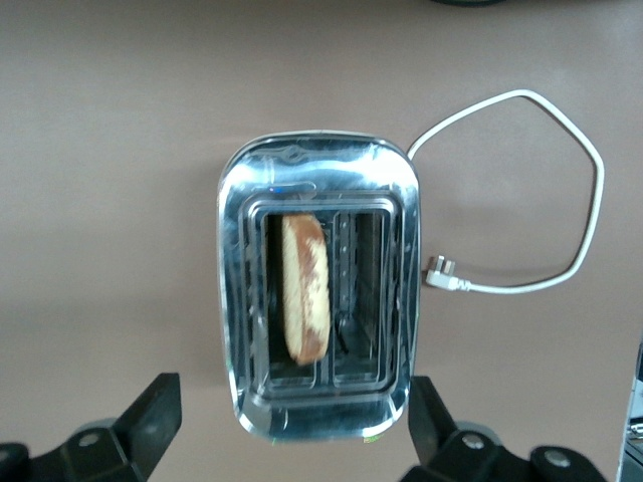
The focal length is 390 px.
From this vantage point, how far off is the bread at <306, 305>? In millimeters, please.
About 250 millimeters.
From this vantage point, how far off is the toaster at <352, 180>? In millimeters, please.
About 284 millimeters.
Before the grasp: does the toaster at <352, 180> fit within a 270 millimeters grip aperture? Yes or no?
yes
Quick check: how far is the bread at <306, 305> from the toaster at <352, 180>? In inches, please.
Roughly 3.9 inches in a straight line.
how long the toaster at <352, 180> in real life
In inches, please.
It's about 9.8 inches long.
